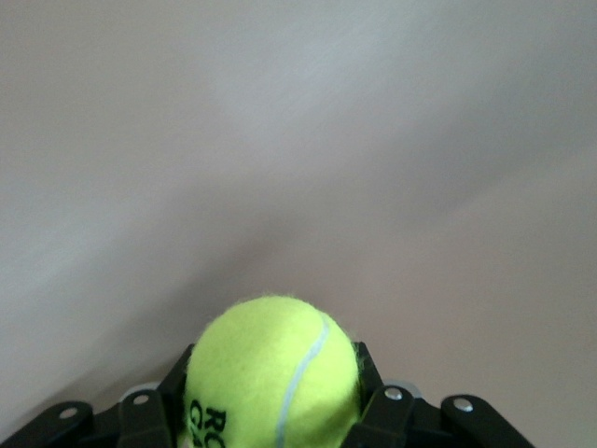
What's farther from the viewpoint: the fuzzy yellow-green tennis ball at (270, 372) or the spot at (185, 259)?

the spot at (185, 259)

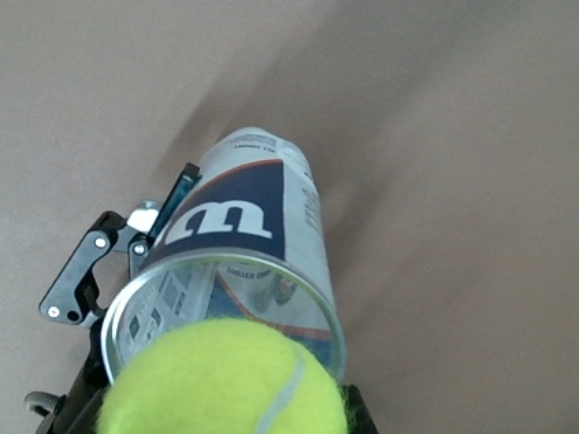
What's farther from the viewpoint: the spot at (372, 241) or the ball at (221, 433)?

the spot at (372, 241)

